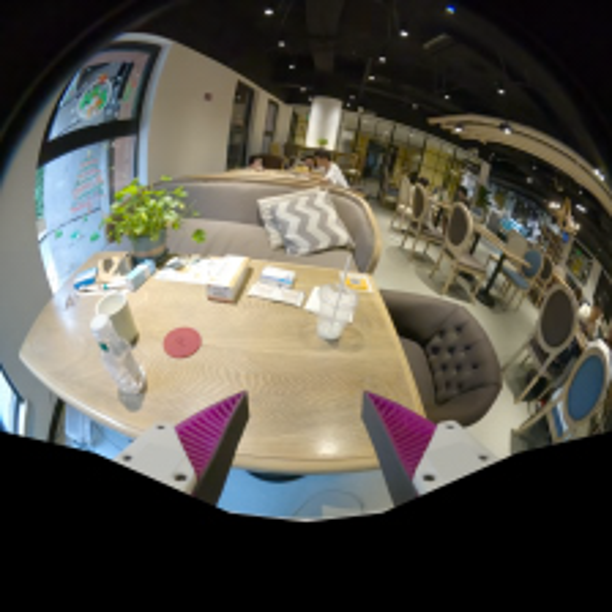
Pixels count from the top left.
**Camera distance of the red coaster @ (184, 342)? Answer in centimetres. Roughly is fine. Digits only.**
46

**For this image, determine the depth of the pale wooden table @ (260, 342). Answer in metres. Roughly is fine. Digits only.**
0.50

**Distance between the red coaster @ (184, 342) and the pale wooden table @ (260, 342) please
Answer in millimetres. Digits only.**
169

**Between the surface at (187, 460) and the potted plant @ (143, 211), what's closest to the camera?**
surface at (187, 460)

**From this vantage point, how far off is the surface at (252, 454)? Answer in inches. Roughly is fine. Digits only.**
12

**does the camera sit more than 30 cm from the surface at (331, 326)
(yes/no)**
Yes.

